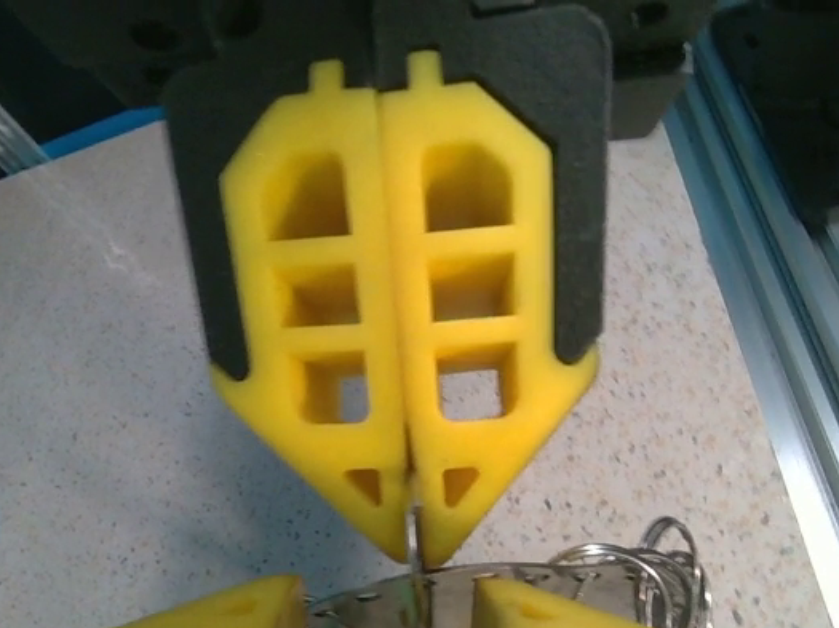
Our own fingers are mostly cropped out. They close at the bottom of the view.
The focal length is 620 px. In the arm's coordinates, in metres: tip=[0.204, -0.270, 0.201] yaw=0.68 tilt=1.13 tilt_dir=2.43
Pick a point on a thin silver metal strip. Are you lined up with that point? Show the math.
Thin silver metal strip: at (414, 552)
Spot straight below the gripper: (400, 620)
Error right in the picture ≈ 0.009 m
Error up in the picture ≈ 0.004 m
Picture right, in the arm's axes = (cos(yaw), sin(yaw)) = (cos(0.68), sin(0.68)) = (0.778, 0.629)
Picture up, in the arm's axes = (-sin(yaw), cos(yaw)) = (-0.629, 0.778)
Move = error right · picture right + error up · picture up = 0.009 · (0.778, 0.629) + 0.004 · (-0.629, 0.778) = (0.004, 0.009) m
Goal = tip + move = (0.204, -0.270) + (0.004, 0.009) = (0.208, -0.261) m
Length of the move = √(0.004² + 0.009²) = 0.010 m
Lined up (within 0.02 m)? 0.010 < 0.02, so yes
